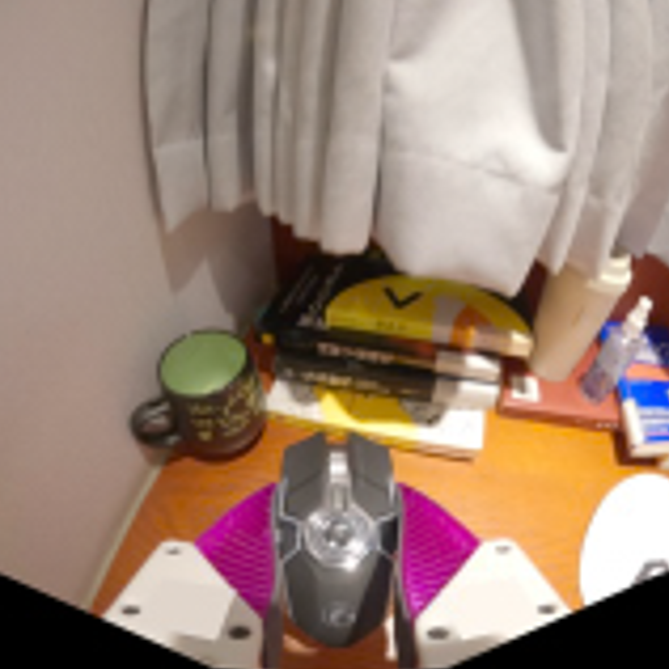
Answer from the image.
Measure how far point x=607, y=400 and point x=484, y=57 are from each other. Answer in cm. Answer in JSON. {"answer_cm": 38.5}
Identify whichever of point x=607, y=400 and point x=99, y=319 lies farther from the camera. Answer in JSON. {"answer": "point x=607, y=400"}
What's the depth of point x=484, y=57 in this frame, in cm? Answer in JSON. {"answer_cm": 15.2}
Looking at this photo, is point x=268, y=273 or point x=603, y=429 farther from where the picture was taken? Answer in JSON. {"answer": "point x=268, y=273"}
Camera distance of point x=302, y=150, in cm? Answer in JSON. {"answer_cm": 21.6}
